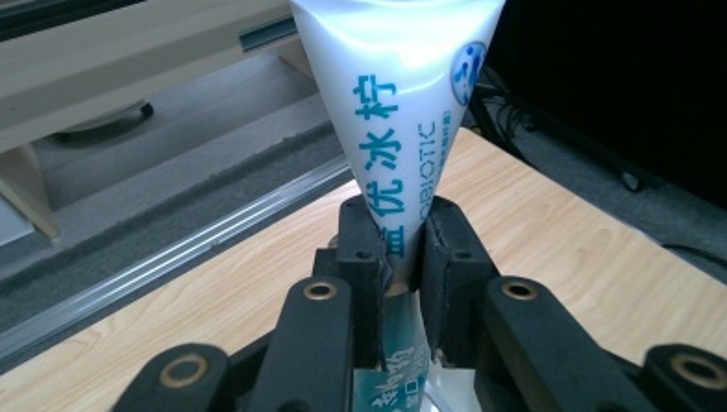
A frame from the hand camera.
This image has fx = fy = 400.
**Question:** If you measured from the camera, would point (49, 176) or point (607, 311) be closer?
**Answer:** point (607, 311)

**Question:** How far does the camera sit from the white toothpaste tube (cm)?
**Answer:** 7.2

